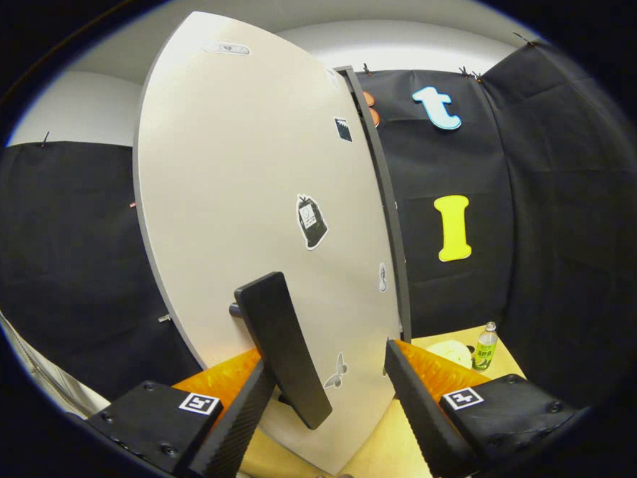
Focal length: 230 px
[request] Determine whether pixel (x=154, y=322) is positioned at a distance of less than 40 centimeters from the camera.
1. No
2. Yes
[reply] 1. No
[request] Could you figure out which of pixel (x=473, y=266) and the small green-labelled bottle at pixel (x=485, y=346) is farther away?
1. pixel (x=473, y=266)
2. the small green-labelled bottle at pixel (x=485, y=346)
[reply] 1. pixel (x=473, y=266)
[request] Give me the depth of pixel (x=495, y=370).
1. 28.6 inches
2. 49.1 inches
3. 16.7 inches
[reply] 3. 16.7 inches
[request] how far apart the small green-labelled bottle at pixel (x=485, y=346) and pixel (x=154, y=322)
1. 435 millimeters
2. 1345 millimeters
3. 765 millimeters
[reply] 2. 1345 millimeters
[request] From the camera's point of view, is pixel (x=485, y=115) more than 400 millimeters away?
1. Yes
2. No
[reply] 1. Yes
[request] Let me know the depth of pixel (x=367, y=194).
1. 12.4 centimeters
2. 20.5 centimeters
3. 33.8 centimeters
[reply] 3. 33.8 centimeters
